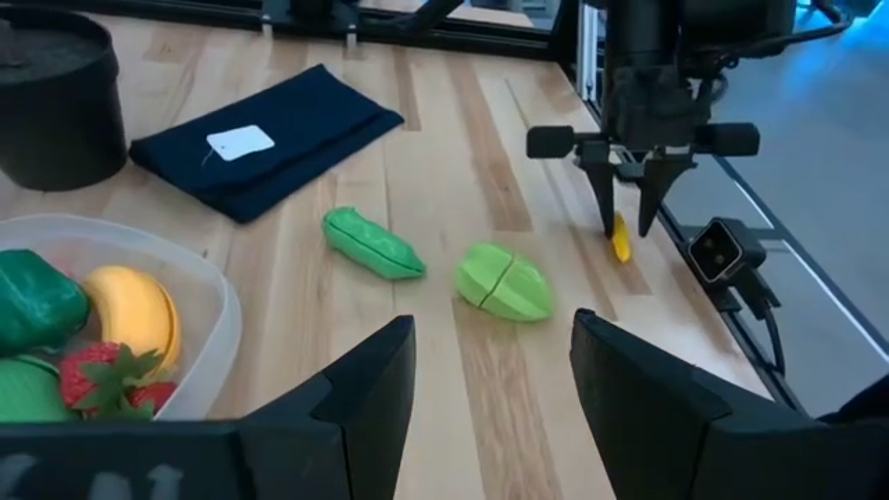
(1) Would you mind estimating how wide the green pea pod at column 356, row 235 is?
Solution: From the image, the width of the green pea pod at column 356, row 235 is estimated at 3.0 cm.
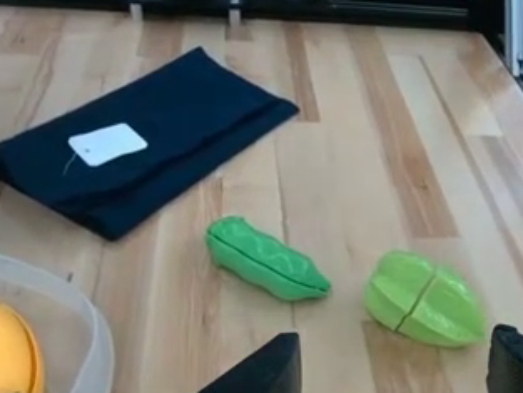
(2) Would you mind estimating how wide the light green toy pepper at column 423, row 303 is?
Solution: From the image, the width of the light green toy pepper at column 423, row 303 is estimated at 4.7 cm.
